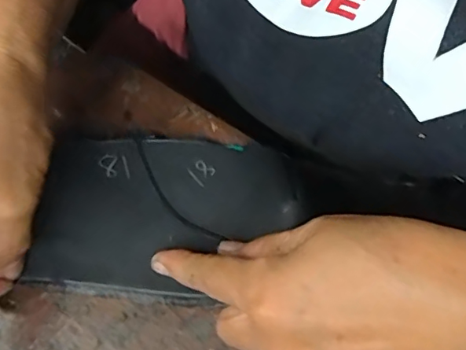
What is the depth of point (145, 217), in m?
0.259
